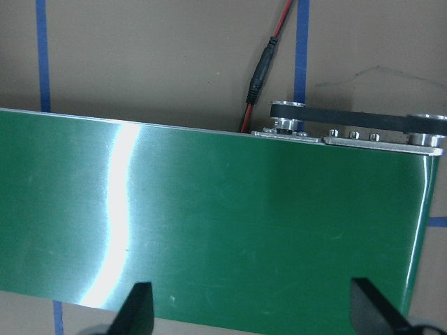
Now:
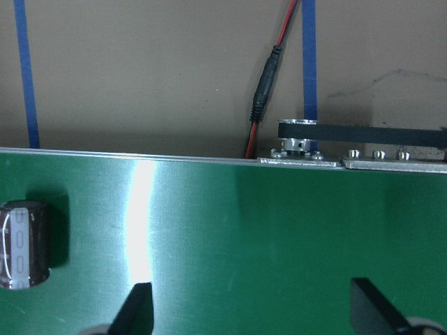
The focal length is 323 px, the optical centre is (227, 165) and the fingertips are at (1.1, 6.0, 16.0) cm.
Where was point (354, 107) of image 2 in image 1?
[337, 96]
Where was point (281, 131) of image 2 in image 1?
[273, 111]
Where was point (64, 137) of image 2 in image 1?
[74, 106]
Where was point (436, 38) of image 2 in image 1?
[411, 40]
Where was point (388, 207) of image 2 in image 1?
[361, 180]
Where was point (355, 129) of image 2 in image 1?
[337, 112]
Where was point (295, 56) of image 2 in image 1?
[289, 48]
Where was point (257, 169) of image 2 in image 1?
[251, 140]
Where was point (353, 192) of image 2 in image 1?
[331, 164]
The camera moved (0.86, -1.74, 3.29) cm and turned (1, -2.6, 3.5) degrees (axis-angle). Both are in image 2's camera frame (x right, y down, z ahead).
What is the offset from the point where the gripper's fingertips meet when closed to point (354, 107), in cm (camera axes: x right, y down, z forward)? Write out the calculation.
Match in image 1: (337, 96)
Lens distortion: small
With the camera's turn undone = (337, 96) rotated by (-1, 2.6, -3.5) degrees = (349, 94)
Parallax in y = 94 - 107 = -13 px
Pixels from centre = 94 - 165 = -71 px
Depth = (focal length * move down - pixels from centre * move ahead) / parallax = (323 * (-1.74) - (-71) * 3.29) / (-13) = (-562.02 - (-233.59)) / (-13) = -328.43 / (-13) = 25.3 cm
Right of the camera = (x - centre x) * depth / focal length = (354 - 227) * 25.3 / 323 = 9.9 cm
Down from the camera = (y - centre y) * depth / focal length = (107 - 165) * 25.3 / 323 = -4.5 cm
From the fingertips = (right, down, depth) - fingertips = (9.9, -4.5, 25.3) - (1.1, 6.0, 16.0) = (8.8, -10.5, 9.3) cm
Is that point where the fingertips would close? no
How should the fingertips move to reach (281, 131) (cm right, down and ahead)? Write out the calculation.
Match in image 1: (273, 111)
Lens distortion: small
With the camera's turn undone = (273, 111) rotated by (-1, 2.6, -3.5) degrees = (285, 113)
Parallax in y = 113 - 131 = -18 px
Pixels from centre = 113 - 165 = -52 px
Depth = (focal length * move down - pixels from centre * move ahead) / parallax = (323 * (-1.74) - (-52) * 3.29) / (-18) = (-562.02 - (-171.08)) / (-18) = -390.94 / (-18) = 21.7 cm
Right of the camera = (x - centre x) * depth / focal length = (281 - 227) * 21.7 / 323 = 3.6 cm
Down from the camera = (y - centre y) * depth / focal length = (131 - 165) * 21.7 / 323 = -2.3 cm
From the fingertips = (right, down, depth) - fingertips = (3.6, -2.3, 21.7) - (1.1, 6.0, 16.0) = (2.5, -8.3, 5.7) cm
Is that point where the fingertips would close? no
